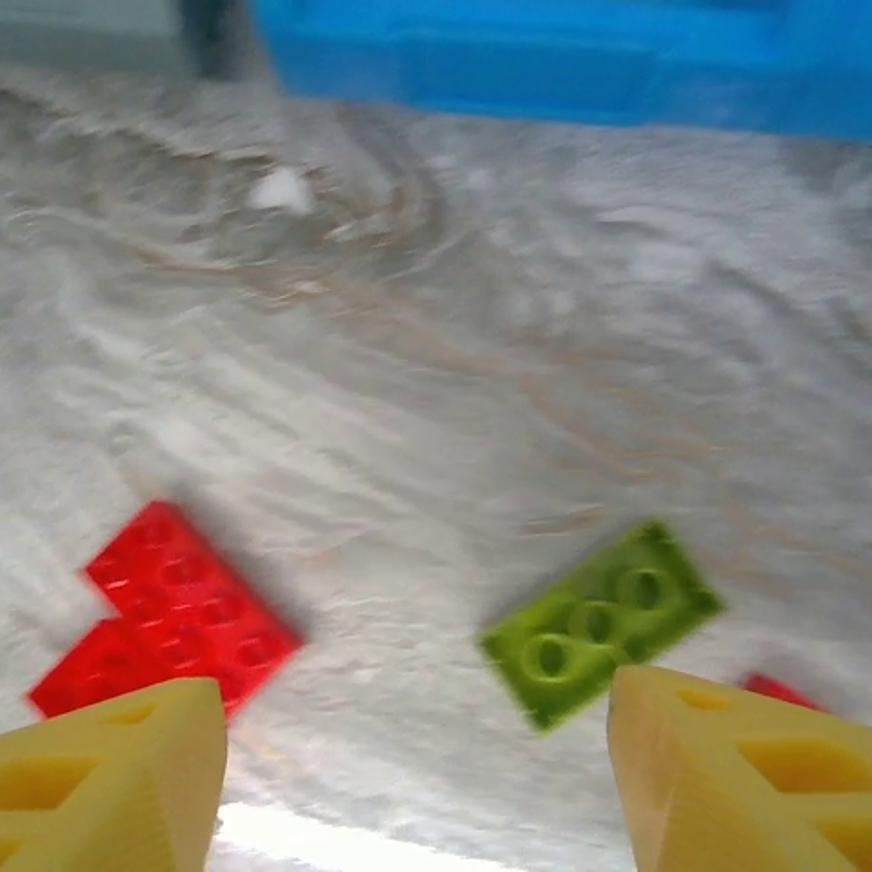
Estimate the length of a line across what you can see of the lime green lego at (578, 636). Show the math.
Real size ≈ 6.1 cm
Edges: (509, 686), (688, 560)
Apparent size = sqrt((688 - 509)^2 + (686 - 560)^2) = 219 px
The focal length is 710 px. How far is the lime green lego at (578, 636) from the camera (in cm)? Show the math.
Distance = focal length * real size / apparent size = 710 * 6.1 / 219 = 19.8 cm
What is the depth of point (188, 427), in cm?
23.6
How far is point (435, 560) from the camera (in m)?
0.223
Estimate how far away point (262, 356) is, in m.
0.238
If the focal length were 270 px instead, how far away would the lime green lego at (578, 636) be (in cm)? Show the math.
Distance = focal length * real size / apparent size = 270 * 6.1 / 219 = 7.5 cm
